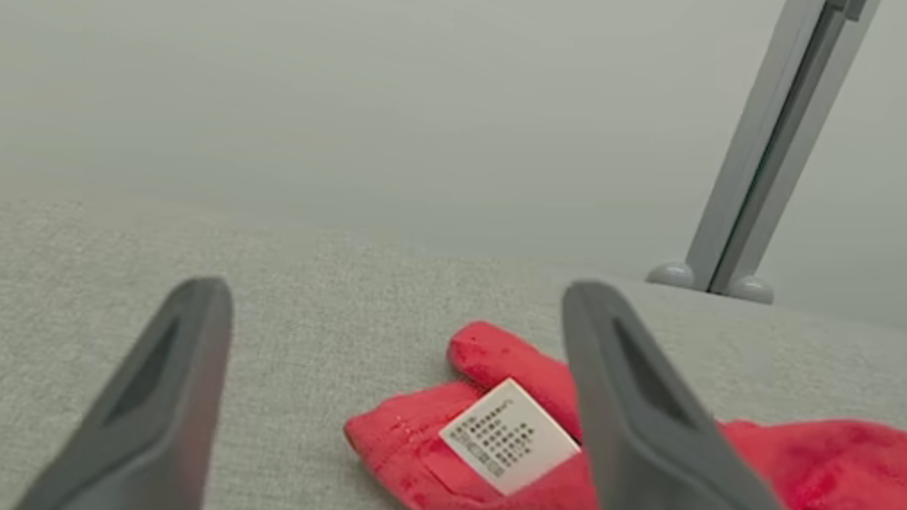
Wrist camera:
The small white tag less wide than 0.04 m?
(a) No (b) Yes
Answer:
(b)
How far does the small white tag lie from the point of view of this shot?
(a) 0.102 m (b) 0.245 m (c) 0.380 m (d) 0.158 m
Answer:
(b)
